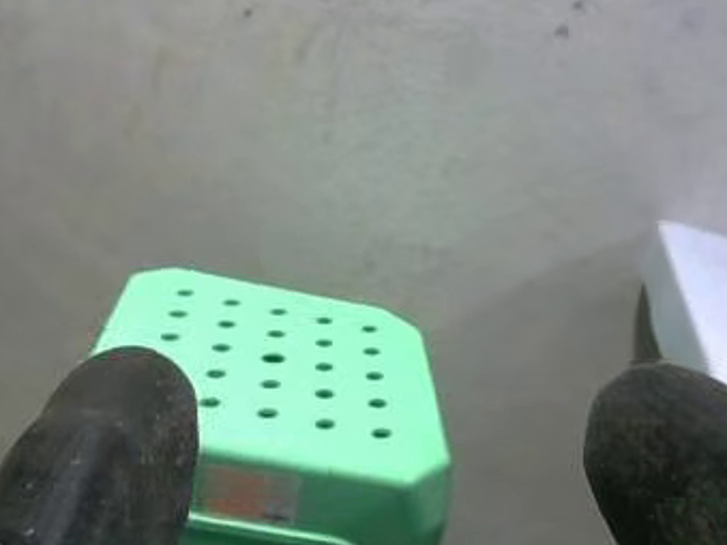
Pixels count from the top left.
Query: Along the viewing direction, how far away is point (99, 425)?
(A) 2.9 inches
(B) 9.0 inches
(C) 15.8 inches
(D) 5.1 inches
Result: A
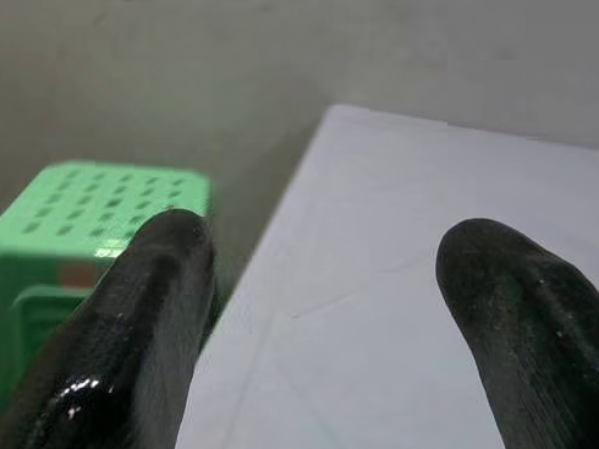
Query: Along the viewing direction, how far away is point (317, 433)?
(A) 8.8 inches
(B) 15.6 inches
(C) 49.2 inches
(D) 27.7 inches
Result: A
